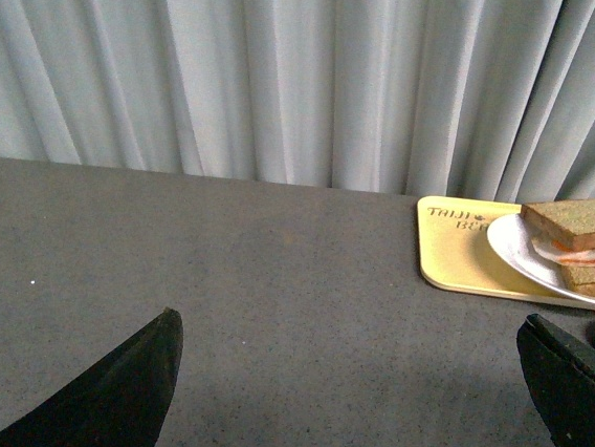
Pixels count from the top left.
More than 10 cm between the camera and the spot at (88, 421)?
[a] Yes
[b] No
[b] No

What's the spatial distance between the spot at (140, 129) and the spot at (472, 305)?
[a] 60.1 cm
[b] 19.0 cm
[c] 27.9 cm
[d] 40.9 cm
[a] 60.1 cm

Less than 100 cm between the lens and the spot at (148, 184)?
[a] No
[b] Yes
[b] Yes

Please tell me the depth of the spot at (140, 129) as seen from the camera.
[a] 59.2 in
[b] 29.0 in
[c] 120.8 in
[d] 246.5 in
[b] 29.0 in

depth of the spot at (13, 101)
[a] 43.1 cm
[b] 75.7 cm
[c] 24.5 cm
[b] 75.7 cm

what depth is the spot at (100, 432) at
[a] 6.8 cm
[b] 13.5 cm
[a] 6.8 cm

